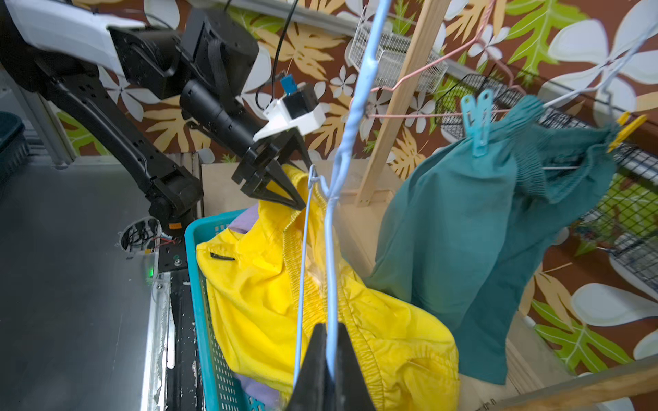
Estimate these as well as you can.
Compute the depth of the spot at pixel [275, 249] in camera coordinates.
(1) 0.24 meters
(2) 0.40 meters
(2) 0.40 meters
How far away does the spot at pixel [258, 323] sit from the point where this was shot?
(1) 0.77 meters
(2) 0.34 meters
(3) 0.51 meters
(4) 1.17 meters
(2) 0.34 meters
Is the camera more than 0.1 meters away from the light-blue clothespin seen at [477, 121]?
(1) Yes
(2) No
(1) Yes
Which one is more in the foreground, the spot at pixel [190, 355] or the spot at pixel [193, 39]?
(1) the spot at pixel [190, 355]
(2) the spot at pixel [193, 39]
(2) the spot at pixel [193, 39]
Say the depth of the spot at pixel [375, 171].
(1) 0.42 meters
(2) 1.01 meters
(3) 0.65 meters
(3) 0.65 meters
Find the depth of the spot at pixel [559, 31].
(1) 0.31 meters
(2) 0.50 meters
(2) 0.50 meters
